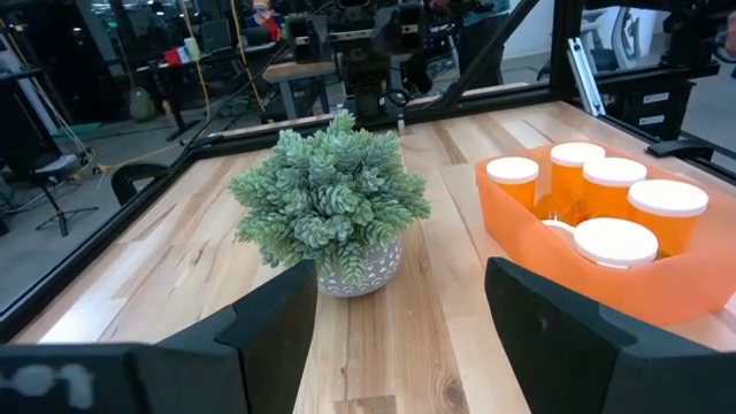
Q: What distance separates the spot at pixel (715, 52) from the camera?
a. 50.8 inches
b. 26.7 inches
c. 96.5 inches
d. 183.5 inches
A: b. 26.7 inches
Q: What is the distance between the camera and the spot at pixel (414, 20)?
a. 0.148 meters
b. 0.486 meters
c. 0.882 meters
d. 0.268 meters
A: b. 0.486 meters
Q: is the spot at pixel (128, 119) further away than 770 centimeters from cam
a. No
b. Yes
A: a. No
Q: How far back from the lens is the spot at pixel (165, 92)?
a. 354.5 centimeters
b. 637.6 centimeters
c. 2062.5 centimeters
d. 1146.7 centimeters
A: a. 354.5 centimeters
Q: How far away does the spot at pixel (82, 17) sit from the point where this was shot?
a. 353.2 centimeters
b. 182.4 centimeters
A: a. 353.2 centimeters
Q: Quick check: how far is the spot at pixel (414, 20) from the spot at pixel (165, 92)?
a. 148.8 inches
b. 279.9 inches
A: a. 148.8 inches
